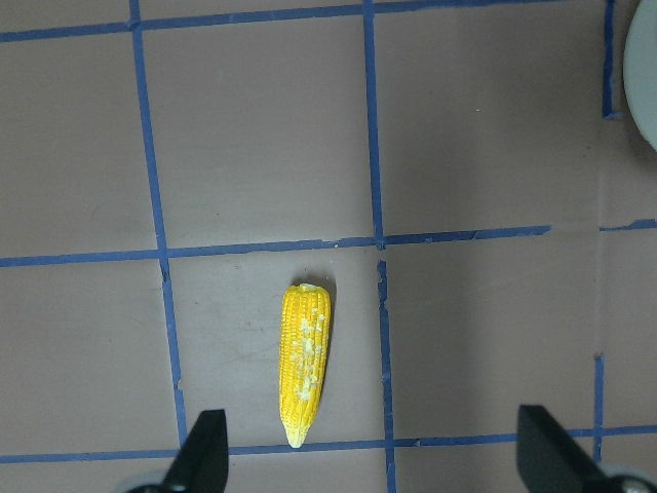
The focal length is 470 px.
Estimate depth: the corn at pixel x=306, y=303. In mm, please. Answer in JSON. -> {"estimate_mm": 487}
The corn at pixel x=306, y=303: how wide in mm? Answer in JSON. -> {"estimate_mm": 48}
Longest side of the corn at pixel x=306, y=303 — how long in mm? Answer in JSON. -> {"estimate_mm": 178}
